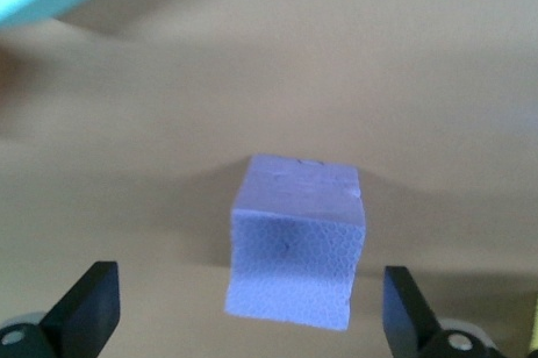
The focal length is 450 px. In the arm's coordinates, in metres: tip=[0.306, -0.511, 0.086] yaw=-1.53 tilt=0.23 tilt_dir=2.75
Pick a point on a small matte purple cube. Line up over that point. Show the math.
Small matte purple cube: at (295, 240)
Going straight down, the gripper lands at: (261, 248)
Gap right in the image ≈ 0.014 m
Gap up in the image ≈ 0.004 m
Image right, in the arm's axes = (cos(yaw), sin(yaw)) = (cos(-1.53), sin(-1.53)) = (0.041, -0.999)
Image up, in the arm's axes = (-sin(yaw), cos(yaw)) = (0.999, 0.041)
Move = gap right × image right + gap up × image up = 0.014 × (0.041, -0.999) + 0.004 × (0.999, 0.041) = (0.005, -0.014) m
Goal = tip + move = (0.306, -0.511) + (0.005, -0.014) = (0.311, -0.525) m
Distance to move = √(0.005² + (-0.014)²) = 0.015 m
Lined up to begin with (within 0.02 m)? 0.015 < 0.02, so yes
